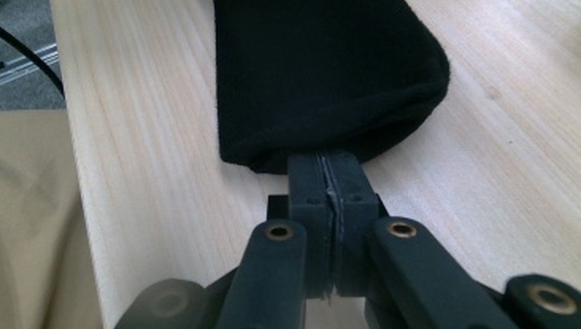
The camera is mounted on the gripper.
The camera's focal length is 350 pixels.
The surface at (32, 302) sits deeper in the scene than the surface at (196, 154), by 3 inches.
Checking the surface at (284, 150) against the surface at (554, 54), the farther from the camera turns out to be the surface at (554, 54).
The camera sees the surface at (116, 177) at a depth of 5 inches.
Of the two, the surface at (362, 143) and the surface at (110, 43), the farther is the surface at (110, 43).
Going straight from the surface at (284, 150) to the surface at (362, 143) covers 1 inch.
